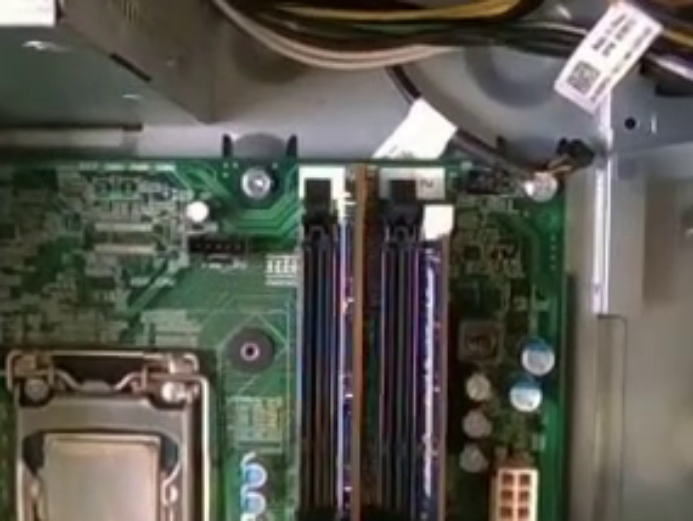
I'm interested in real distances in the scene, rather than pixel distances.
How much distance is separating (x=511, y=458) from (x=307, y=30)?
0.392 feet

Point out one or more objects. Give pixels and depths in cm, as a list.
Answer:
- green motherboard (108, 266): 24.6 cm
- processor socket (98, 495): 24.5 cm

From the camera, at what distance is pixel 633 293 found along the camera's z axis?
0.844 feet

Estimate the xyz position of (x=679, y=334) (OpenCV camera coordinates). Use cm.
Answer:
(9.1, 2.0, 27.0)

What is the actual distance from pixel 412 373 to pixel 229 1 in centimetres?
9.9

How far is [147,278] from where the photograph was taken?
0.809ft

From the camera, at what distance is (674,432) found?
0.892ft

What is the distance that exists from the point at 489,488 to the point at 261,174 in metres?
0.098

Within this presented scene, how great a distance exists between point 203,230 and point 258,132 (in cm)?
3.0

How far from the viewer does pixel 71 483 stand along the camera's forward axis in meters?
0.245

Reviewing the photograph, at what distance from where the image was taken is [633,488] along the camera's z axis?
0.893 ft

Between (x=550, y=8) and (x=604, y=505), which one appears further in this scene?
(x=604, y=505)

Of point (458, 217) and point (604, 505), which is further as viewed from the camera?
point (604, 505)

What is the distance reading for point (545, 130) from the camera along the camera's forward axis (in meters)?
0.257

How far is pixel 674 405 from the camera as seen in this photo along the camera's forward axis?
0.271 metres

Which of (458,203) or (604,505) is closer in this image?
(458,203)

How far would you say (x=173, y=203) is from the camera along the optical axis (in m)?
0.246

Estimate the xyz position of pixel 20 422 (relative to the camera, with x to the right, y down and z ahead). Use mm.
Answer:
(-84, 42, 244)
